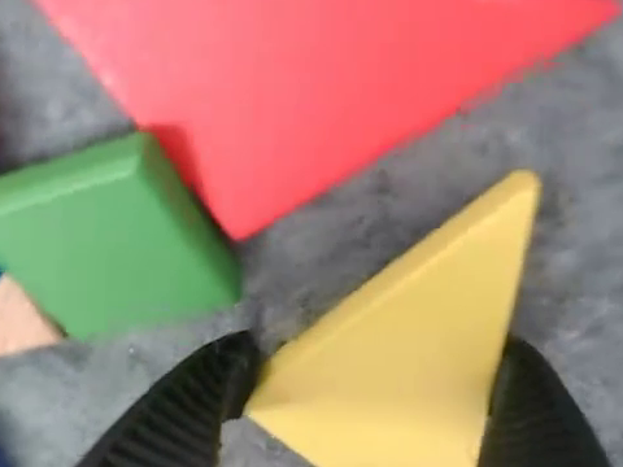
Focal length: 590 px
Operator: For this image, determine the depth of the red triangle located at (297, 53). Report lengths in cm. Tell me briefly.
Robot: I'd say 9.6 centimeters.
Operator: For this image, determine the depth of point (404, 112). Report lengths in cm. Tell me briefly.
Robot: I'd say 9.8 centimeters.
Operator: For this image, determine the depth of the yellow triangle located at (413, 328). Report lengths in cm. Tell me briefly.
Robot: I'd say 11.6 centimeters.
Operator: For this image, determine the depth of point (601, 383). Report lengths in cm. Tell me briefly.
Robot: I'd say 12.5 centimeters.
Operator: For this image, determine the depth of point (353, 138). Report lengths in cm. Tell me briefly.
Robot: I'd say 10.1 centimeters.
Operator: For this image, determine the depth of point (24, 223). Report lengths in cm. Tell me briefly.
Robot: I'd say 10.7 centimeters.
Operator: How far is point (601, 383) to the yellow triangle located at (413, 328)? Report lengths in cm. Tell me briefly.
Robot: About 4.5 centimeters.
